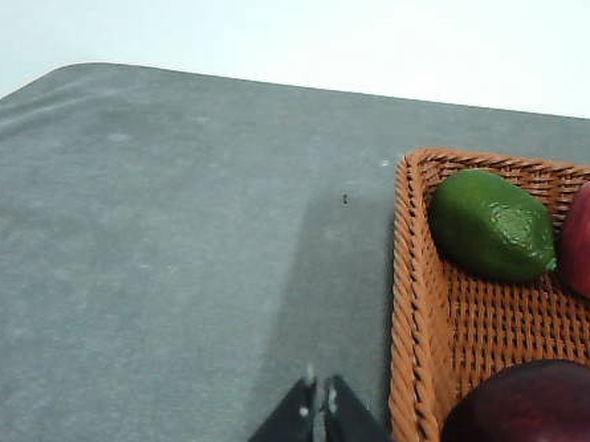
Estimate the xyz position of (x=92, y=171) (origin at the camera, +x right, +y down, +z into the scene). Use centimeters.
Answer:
(-15.9, -3.9, 48.7)

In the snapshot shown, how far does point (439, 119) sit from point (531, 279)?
13.84 inches

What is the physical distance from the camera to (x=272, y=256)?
39.4cm

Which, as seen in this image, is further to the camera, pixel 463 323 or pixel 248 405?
pixel 463 323

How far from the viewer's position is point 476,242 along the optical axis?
0.346 m

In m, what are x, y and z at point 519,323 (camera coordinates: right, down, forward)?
(0.125, 0.057, 0.328)

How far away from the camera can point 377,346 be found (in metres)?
0.320

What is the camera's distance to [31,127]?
0.559 m

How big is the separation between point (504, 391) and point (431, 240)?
0.165 metres

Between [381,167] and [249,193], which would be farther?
[381,167]

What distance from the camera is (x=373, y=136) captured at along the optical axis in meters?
0.600

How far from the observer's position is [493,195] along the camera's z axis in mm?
347

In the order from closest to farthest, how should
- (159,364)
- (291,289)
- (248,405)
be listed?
(248,405) < (159,364) < (291,289)

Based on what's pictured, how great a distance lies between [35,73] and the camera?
2.515 feet

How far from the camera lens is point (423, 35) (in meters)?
0.680

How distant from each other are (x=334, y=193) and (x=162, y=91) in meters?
0.293

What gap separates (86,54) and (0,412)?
22.28 inches

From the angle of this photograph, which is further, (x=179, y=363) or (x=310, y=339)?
(x=310, y=339)

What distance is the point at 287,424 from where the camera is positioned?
0.102 metres

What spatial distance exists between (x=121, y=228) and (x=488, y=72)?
471 millimetres

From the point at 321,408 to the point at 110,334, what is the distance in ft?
0.737

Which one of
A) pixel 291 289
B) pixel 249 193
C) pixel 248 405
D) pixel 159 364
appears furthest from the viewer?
pixel 249 193

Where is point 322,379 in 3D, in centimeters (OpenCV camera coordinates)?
(1.4, 7.9, 29.6)
